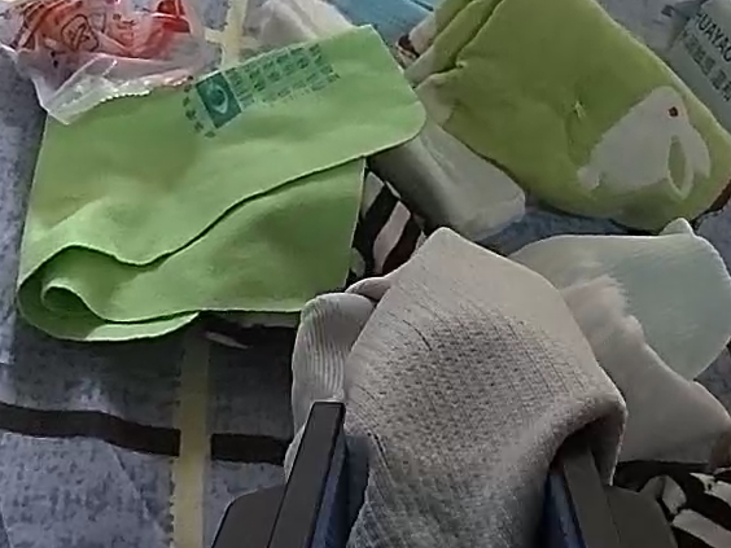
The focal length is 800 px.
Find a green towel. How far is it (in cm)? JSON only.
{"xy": [529, 71], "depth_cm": 22.2}
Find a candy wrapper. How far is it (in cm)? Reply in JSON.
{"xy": [83, 43], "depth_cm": 21.0}
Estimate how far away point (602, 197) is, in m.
0.252
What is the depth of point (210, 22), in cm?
27.3
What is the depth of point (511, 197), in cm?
23.6
